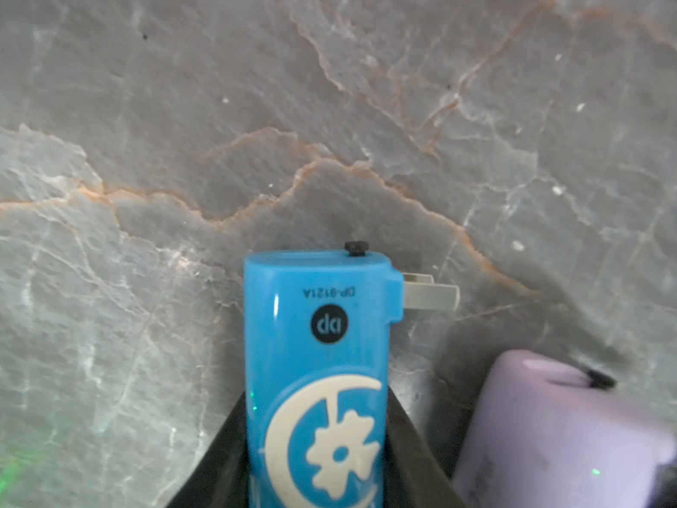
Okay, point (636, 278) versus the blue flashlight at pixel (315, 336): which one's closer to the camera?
blue flashlight at pixel (315, 336)
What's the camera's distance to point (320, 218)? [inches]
3.4
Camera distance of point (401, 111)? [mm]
82
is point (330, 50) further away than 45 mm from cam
yep
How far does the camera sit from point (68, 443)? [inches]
3.7
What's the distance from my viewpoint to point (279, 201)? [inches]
3.3
